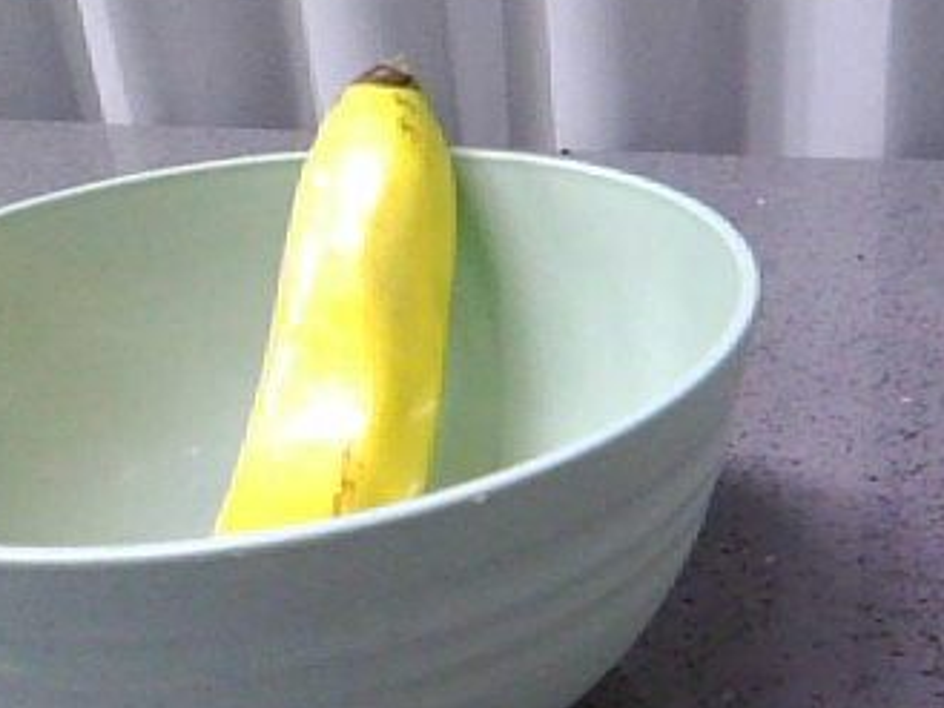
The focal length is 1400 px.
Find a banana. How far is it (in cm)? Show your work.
Pixel: (340, 439)
Edge pixels: (280, 292), (445, 332)
Span in pixels = √((445 − 280)² + (332 − 292)²) = 170 px
Physical span ≈ 3.8 cm
Distance from the camera = focal length × physical span / span in pixels = 1400 × 3.8 / 170 = 31.3 cm
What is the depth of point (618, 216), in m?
0.33
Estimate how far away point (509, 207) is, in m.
0.35
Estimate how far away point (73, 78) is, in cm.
79.4
